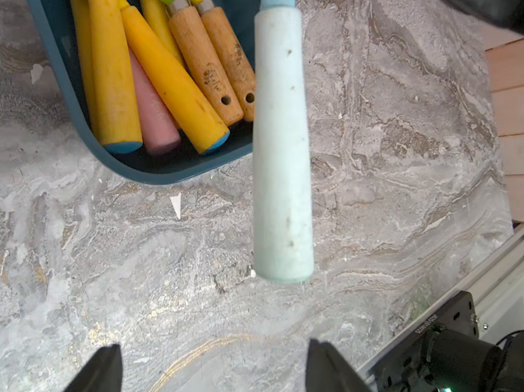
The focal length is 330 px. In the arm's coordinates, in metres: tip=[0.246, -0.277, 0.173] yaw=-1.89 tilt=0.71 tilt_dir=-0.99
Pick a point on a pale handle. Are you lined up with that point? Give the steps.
Pale handle: pixel (281, 134)
Going straight down, the gripper lands at: (108, 260)
Offset right in the picture ≈ 0.031 m
Offset up in the picture ≈ 0.064 m
Picture right, in the arm's axes = (cos(yaw), sin(yaw)) = (cos(-1.89), sin(-1.89)) = (-0.314, -0.949)
Picture up, in the arm's axes = (-sin(yaw), cos(yaw)) = (0.949, -0.314)
Move = offset right × picture right + offset up × picture up = 0.031 × (-0.314, -0.949) + 0.064 × (0.949, -0.314) = (0.051, -0.050) m
Target = tip + move = (0.246, -0.277) + (0.051, -0.050) = (0.297, -0.327) m
Length of the move = √(0.051² + (-0.050)²) = 0.071 m
Lined up (within 0.02 m)? 0.071 ≥ 0.02, so no
